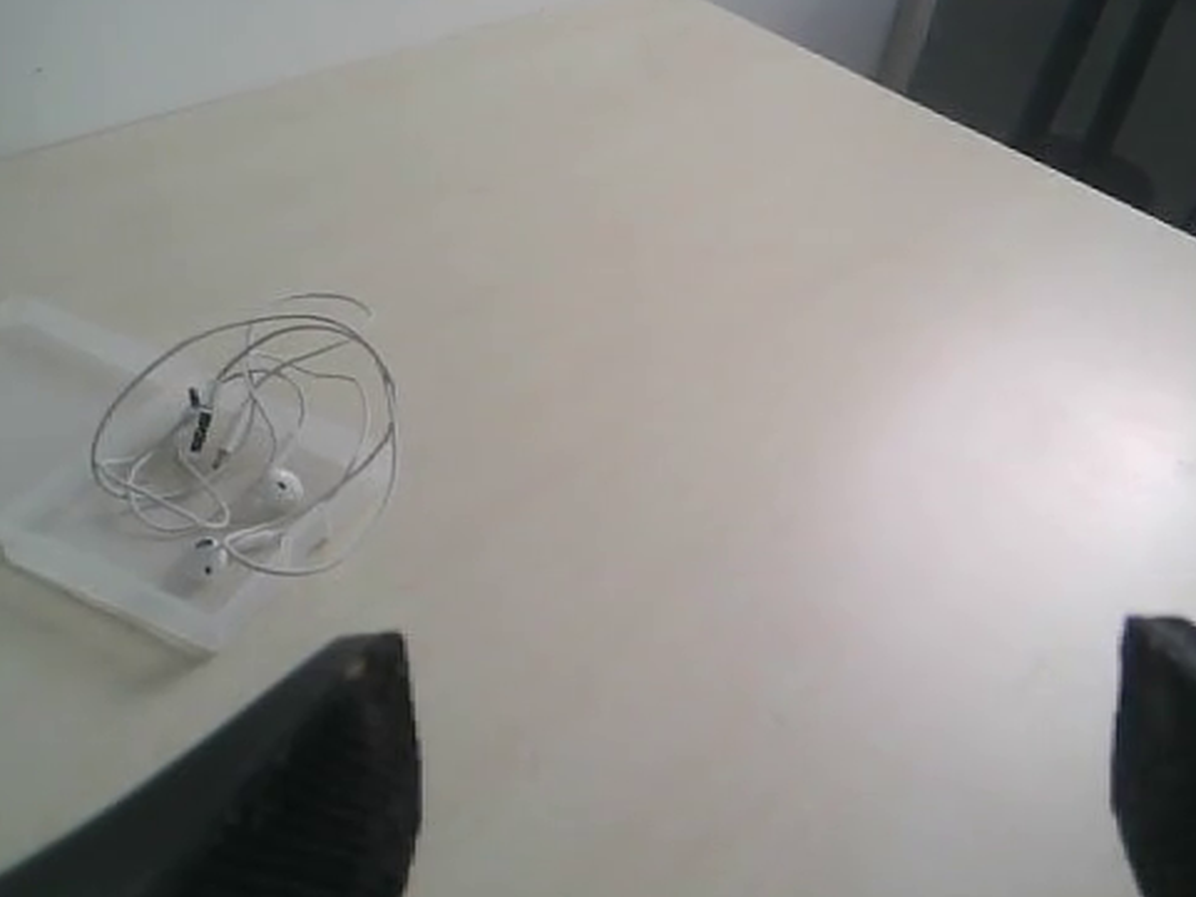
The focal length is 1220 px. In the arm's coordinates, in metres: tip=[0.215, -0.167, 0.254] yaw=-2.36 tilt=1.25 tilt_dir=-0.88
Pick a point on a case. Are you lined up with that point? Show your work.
Case: pixel (33, 498)
Going straight down, the gripper lands: below the picture
Gap right in the picture ≈ -0.198 m
Gap up in the picture ≈ 0.256 m
Picture right, in the arm's axes = (cos(yaw), sin(yaw)) = (cos(-2.36), sin(-2.36)) = (-0.710, -0.704)
Picture up, in the arm's axes = (-sin(yaw), cos(yaw)) = (0.704, -0.710)
Move = gap right × picture right + gap up × picture up = -0.198 × (-0.710, -0.704) + 0.256 × (0.704, -0.710) = (0.321, -0.042) m
Target = tip + move = (0.215, -0.167) + (0.321, -0.042) = (0.536, -0.209) m
Distance to move = √(0.321² + (-0.042)²) = 0.324 m
Lined up (within 0.02 m)? 0.324 ≥ 0.02, so no
